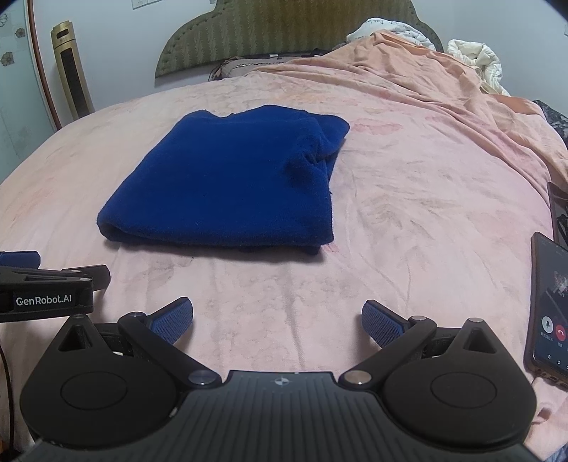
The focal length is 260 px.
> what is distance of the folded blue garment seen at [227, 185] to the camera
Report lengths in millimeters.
220
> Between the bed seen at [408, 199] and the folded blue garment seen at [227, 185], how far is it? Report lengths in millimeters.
168
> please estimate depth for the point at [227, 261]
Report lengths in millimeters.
196
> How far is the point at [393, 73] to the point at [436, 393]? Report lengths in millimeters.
739
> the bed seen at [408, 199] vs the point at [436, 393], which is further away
bed seen at [408, 199]
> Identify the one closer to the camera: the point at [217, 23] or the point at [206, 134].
point at [206, 134]
